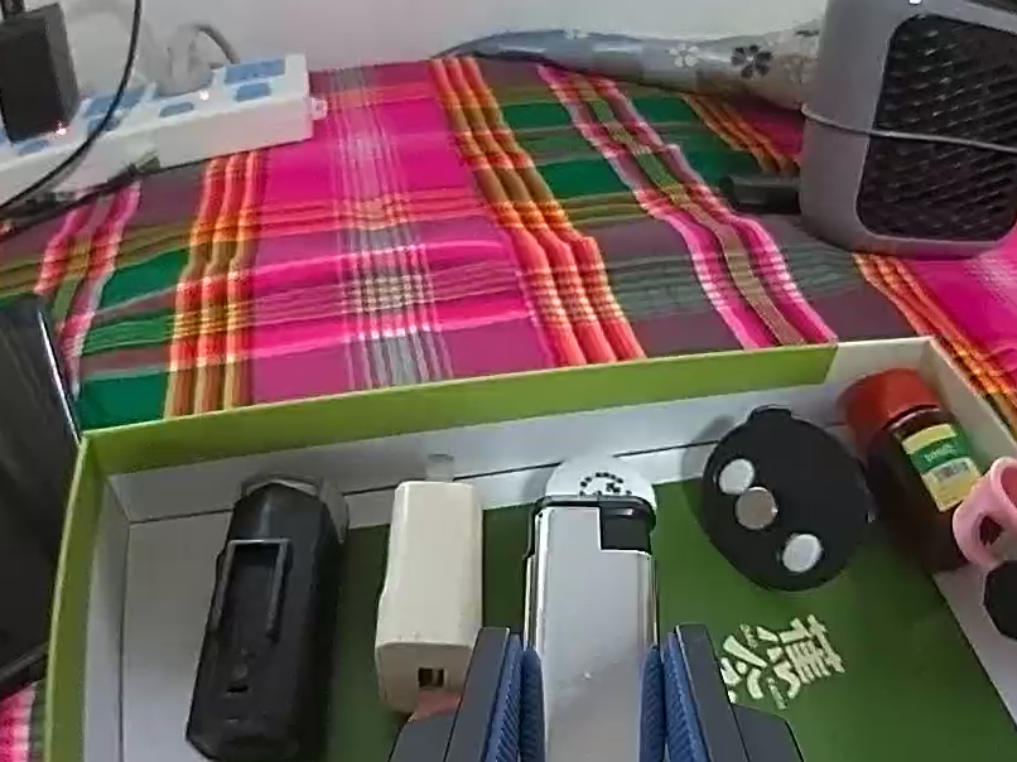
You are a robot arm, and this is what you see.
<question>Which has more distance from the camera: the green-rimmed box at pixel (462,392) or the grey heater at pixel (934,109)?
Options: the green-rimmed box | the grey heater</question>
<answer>the grey heater</answer>
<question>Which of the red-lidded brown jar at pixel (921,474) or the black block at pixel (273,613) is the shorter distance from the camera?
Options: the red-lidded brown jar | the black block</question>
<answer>the black block</answer>
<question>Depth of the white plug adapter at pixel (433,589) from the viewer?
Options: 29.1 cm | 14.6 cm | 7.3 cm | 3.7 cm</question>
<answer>14.6 cm</answer>
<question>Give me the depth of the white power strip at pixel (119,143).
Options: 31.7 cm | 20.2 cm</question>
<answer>31.7 cm</answer>
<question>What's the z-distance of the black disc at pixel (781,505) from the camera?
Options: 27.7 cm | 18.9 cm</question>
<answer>18.9 cm</answer>
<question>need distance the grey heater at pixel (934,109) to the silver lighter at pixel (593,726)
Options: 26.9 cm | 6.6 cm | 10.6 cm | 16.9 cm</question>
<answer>26.9 cm</answer>
